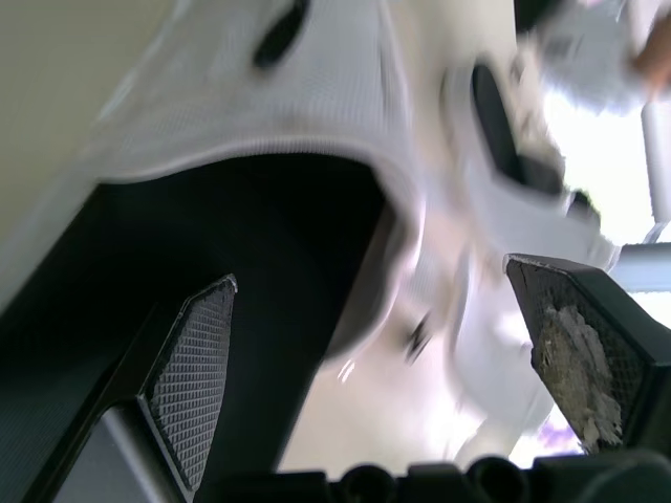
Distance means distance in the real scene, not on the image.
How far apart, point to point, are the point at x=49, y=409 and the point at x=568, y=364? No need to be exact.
11 cm
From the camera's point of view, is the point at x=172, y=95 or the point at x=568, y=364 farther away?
The point at x=172, y=95
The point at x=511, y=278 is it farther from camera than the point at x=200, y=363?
Yes
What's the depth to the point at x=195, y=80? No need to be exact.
10 cm
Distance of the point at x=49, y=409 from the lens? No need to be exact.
9 cm
